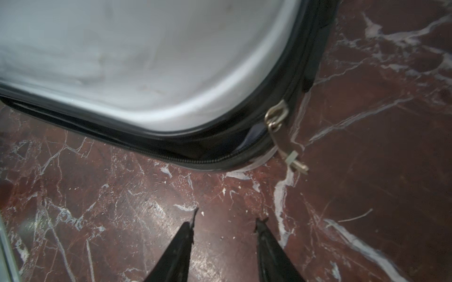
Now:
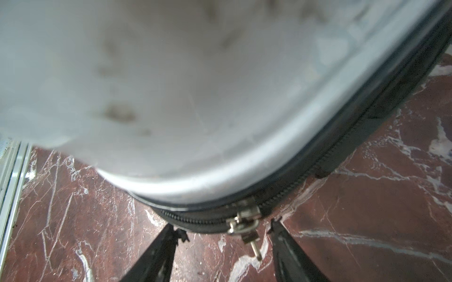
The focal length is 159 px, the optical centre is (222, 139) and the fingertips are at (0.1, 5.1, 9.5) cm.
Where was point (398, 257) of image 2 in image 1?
[378, 115]
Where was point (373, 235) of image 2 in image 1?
[357, 111]
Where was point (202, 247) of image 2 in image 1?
[241, 198]
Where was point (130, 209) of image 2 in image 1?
[159, 213]
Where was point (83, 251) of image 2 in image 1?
[131, 277]
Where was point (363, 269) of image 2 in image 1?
[361, 137]
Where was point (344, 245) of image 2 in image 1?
[343, 129]
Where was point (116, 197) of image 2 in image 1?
[138, 213]
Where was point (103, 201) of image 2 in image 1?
[126, 225]
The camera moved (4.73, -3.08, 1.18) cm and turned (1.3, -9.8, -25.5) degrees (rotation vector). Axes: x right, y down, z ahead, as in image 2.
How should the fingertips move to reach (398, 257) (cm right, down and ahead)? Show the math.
Match in image 1: (378, 115)
Lens distortion: small, but non-square pixels can throw off triangulation
Depth ≈ 13.7 cm
Right of the camera ≈ 15.3 cm
Down from the camera ≈ 9.6 cm
From the fingertips = (right, down, depth) − fingertips = (15.3, 9.6, 13.7) − (0.1, 5.1, 9.5) = (15.2, 4.5, 4.2) cm
If I closed now, would that point be between the fingertips? no
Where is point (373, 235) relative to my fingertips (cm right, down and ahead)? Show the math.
Match in image 1: (357, 111)
Lens distortion: small, but non-square pixels can throw off triangulation
Depth ≈ 14.7 cm
Right of the camera ≈ 14.1 cm
Down from the camera ≈ 8.3 cm
From the fingertips = (right, down, depth) − fingertips = (14.1, 8.3, 14.7) − (0.1, 5.1, 9.5) = (14.0, 3.2, 5.2) cm
If I closed now, would that point be between the fingertips? no
